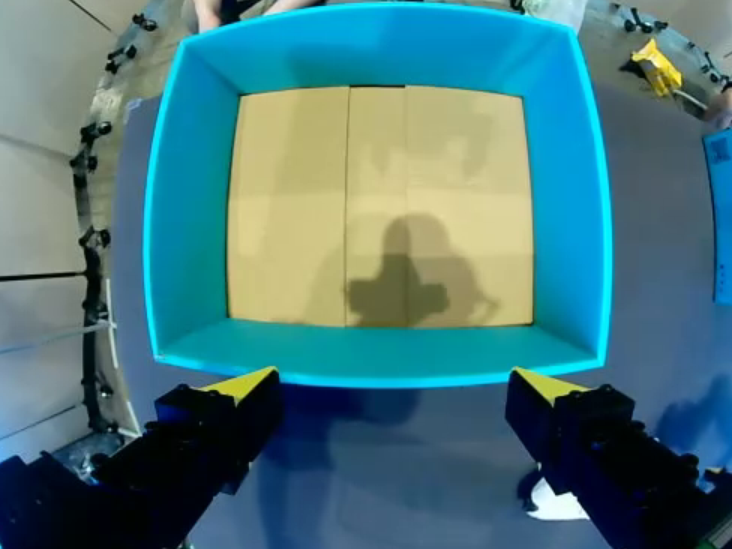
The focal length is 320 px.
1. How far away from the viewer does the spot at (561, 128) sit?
Roughly 23.0 cm
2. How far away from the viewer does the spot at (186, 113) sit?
Roughly 24.5 cm
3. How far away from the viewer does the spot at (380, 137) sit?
Roughly 32.9 cm
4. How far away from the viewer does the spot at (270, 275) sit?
Roughly 35.1 cm
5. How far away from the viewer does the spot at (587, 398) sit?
Roughly 6.3 cm
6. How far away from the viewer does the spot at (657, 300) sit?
Roughly 31.2 cm
